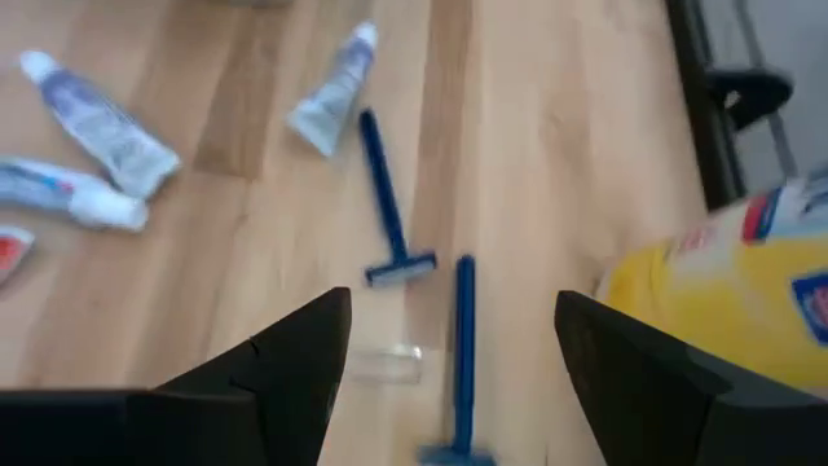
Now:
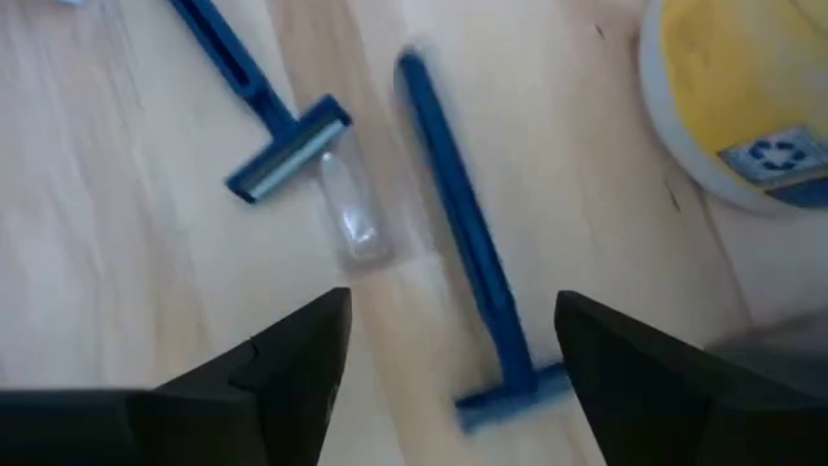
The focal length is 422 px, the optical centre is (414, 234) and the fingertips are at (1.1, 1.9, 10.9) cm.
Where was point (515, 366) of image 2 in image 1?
[461, 438]
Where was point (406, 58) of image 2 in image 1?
[463, 262]
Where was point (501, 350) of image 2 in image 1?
[457, 426]
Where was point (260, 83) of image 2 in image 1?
[398, 228]
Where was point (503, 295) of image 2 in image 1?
[471, 394]
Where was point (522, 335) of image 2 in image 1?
[471, 424]
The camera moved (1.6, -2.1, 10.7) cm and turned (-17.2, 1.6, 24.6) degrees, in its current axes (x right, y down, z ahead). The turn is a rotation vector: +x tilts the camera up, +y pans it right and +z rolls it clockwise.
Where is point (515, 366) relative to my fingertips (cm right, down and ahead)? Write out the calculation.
In image 1: (461, 438)
Lens distortion: small
With the camera's turn undone = (461, 438) rotated by (17.2, -1.6, -24.6) degrees = (494, 269)
Shift in y = 269 - 366 = -97 px
Pixels from centre = 269 - 234 = 35 px
Depth = (focal length · move down - pixels from centre · move ahead) / shift = (422 · (-2.1) - 35 · 10.7) / (-97) = (-886.2 - 374.5) / (-97) = -1260.7 / (-97) = 13.0 cm
Right of the camera = (x - centre x) · depth / focal length = (515 - 414) · 13.0 / 422 = 3.1 cm
Down from the camera = (y - centre y) · depth / focal length = (366 - 234) · 13.0 / 422 = 4.1 cm
Offset = (right, down, depth) - fingertips = (3.1, 4.1, 13.0) - (1.1, 1.9, 10.9) = (2.0, 2.2, 2.1) cm
Between the fingers? no
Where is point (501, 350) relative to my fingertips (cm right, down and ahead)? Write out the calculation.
In image 1: (457, 426)
Lens distortion: small
With the camera's turn undone = (457, 426) rotated by (17.2, -1.6, -24.6) degrees = (487, 262)
Shift in y = 262 - 350 = -88 px
Pixels from centre = 262 - 234 = 28 px
Depth = (focal length · move down - pixels from centre · move ahead) / shift = (422 · (-2.1) - 28 · 10.7) / (-88) = (-886.2 - 299.6) / (-88) = -1185.8 / (-88) = 13.5 cm
Right of the camera = (x - centre x) · depth / focal length = (501 - 414) · 13.5 / 422 = 2.8 cm
Down from the camera = (y - centre y) · depth / focal length = (350 - 234) · 13.5 / 422 = 3.7 cm
Offset = (right, down, depth) - fingertips = (2.8, 3.7, 13.5) - (1.1, 1.9, 10.9) = (1.7, 1.8, 2.6) cm
Between the fingers? no
